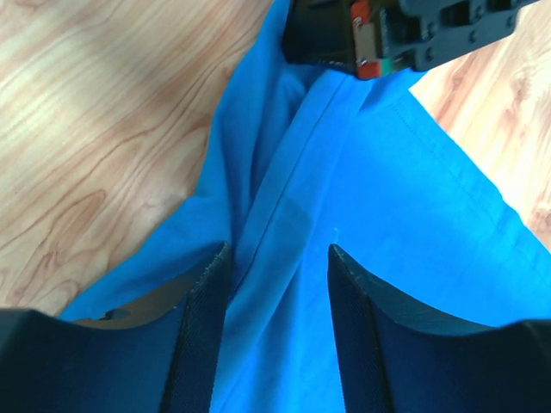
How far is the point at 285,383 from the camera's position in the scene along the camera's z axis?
0.162 m

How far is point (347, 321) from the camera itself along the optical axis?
4.08 inches

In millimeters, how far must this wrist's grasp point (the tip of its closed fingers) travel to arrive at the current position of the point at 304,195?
34

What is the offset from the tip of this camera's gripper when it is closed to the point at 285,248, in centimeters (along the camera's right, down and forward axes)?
(0.3, -0.2, 1.3)

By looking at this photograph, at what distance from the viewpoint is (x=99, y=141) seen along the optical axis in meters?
0.137

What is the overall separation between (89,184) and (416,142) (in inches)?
7.08

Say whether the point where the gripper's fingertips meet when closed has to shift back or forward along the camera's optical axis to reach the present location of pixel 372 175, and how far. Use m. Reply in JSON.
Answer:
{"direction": "forward", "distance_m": 0.044}

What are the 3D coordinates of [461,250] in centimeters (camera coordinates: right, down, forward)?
(12.0, 2.8, 22.2)

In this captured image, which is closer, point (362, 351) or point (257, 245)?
point (362, 351)

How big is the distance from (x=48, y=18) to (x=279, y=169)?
0.363 ft

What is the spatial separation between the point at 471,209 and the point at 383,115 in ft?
0.305

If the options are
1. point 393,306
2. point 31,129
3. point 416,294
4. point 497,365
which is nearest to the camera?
point 497,365

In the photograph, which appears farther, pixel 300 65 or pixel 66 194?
pixel 300 65

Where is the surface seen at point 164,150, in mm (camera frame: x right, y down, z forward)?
(-52, -26, 147)

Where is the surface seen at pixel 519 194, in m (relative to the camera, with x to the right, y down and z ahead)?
(0.181, -0.011, 0.253)

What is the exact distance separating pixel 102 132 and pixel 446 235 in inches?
8.00

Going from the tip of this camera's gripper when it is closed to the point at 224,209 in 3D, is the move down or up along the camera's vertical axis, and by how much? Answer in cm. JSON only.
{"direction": "up", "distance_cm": 2.0}

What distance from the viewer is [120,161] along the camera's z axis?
0.459 feet

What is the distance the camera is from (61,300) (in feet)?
0.425

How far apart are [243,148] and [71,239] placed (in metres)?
0.081

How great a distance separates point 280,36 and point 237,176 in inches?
2.90

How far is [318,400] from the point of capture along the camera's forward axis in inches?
6.84

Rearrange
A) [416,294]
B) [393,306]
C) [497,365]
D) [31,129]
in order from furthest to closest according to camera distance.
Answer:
[416,294] → [31,129] → [393,306] → [497,365]

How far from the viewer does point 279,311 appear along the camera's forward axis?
164 mm

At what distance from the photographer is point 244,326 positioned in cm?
15.3

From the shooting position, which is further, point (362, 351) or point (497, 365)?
point (362, 351)

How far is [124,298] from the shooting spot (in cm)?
13.6
